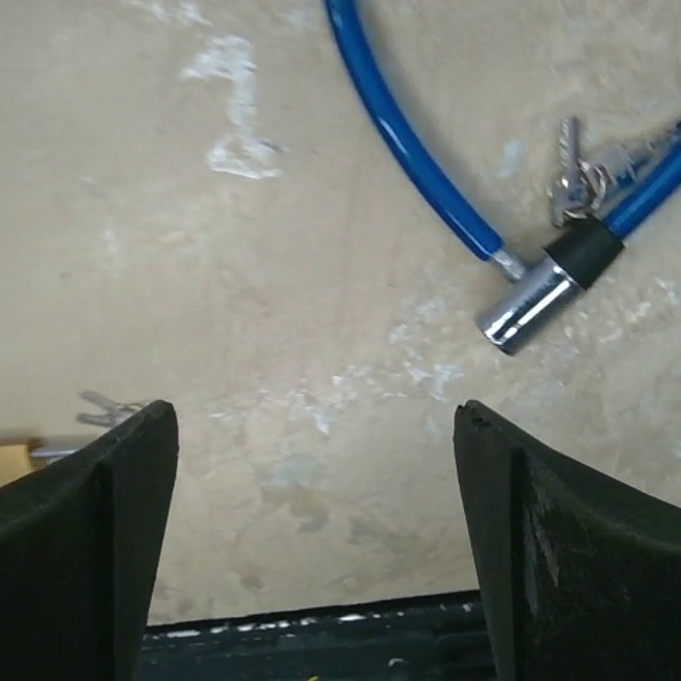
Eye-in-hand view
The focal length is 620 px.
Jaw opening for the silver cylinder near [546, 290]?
1.9 cm
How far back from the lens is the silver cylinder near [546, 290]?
23.7 cm
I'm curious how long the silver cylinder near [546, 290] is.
3.9 cm
